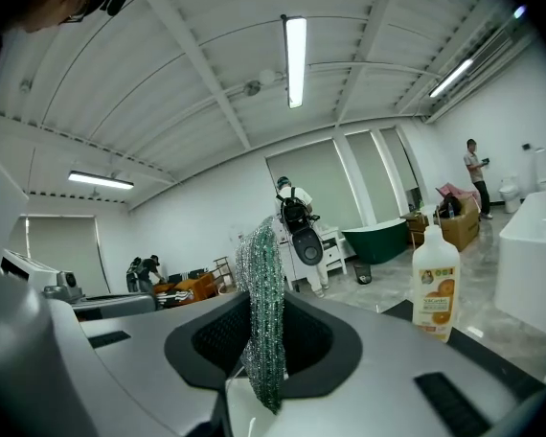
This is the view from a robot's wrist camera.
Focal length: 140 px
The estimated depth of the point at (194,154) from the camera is 8.1 ft.
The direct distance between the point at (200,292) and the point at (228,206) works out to 5.7 ft.
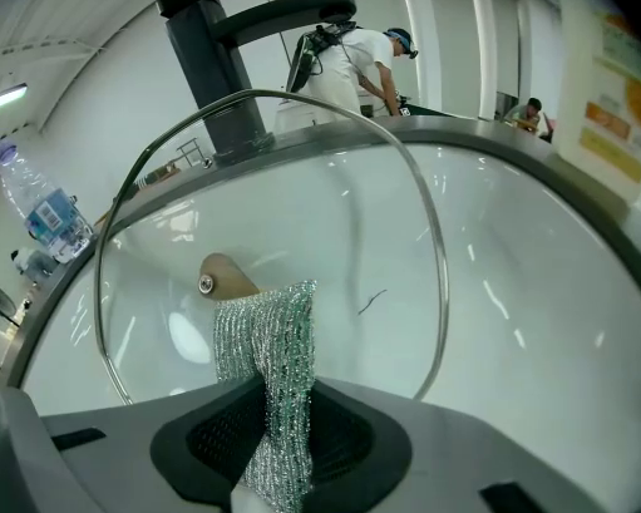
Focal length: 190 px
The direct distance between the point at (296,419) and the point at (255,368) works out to 0.1 ft.
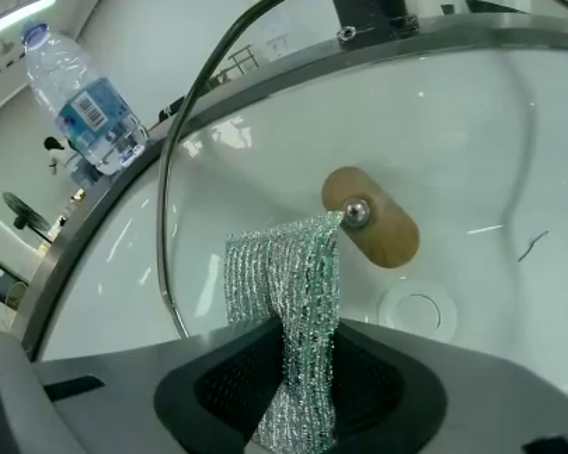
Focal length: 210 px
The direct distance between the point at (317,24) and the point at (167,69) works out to 6.9 ft.
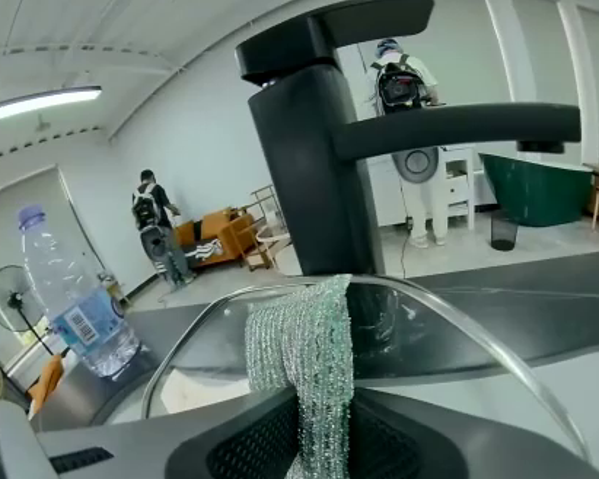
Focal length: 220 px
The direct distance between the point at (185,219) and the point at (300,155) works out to 12.1 ft.
